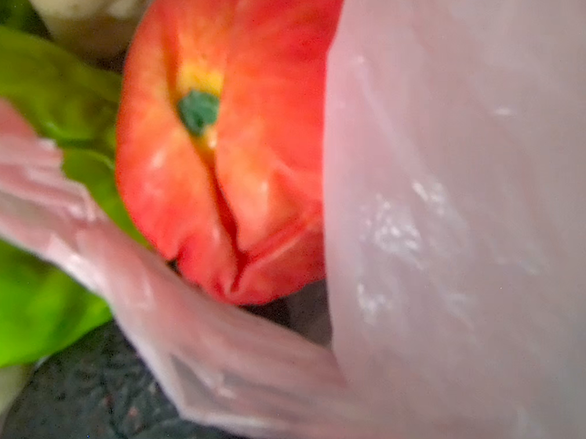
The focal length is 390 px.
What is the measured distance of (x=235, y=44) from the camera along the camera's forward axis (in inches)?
2.93

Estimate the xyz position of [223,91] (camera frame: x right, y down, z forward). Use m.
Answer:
(-0.012, -0.023, 0.076)

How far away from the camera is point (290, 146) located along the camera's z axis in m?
0.07

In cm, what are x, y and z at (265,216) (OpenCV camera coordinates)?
(-0.4, -0.1, 7.5)

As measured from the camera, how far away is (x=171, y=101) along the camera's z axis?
8.1 centimetres

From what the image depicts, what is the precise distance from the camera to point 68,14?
107 mm

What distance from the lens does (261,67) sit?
7.2cm

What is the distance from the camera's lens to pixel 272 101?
0.07 metres

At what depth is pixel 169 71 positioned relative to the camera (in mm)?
80

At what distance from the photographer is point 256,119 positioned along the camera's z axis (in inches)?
2.89

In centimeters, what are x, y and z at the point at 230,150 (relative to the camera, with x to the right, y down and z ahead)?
(-1.1, -1.2, 7.5)

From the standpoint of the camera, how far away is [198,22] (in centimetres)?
7.7
